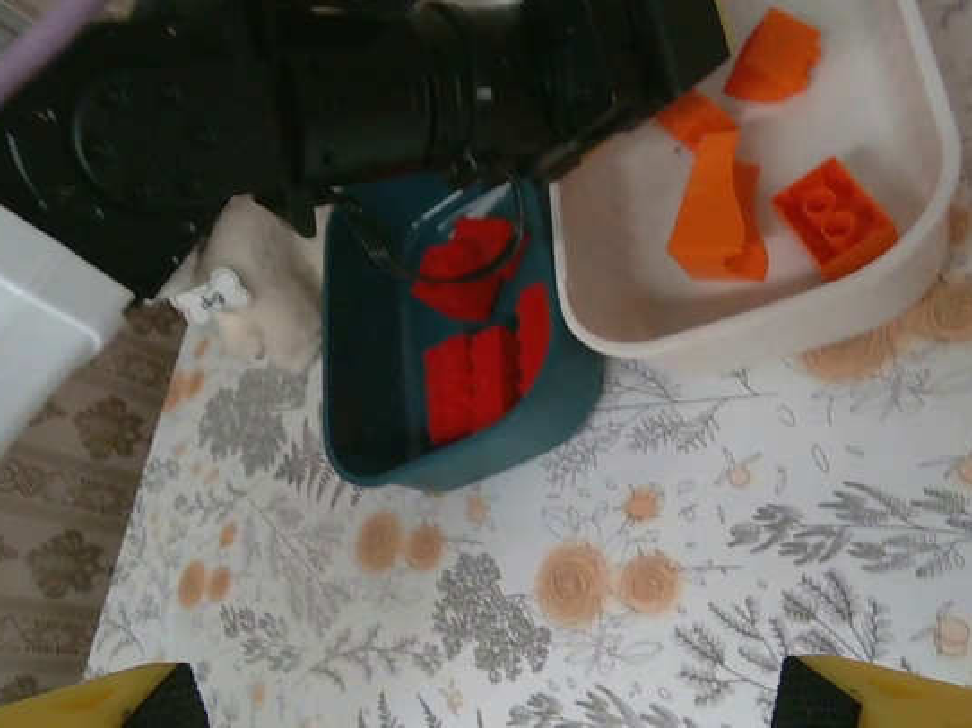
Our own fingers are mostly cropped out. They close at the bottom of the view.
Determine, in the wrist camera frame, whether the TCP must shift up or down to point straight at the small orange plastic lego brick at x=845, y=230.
up
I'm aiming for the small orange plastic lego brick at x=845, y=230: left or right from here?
right
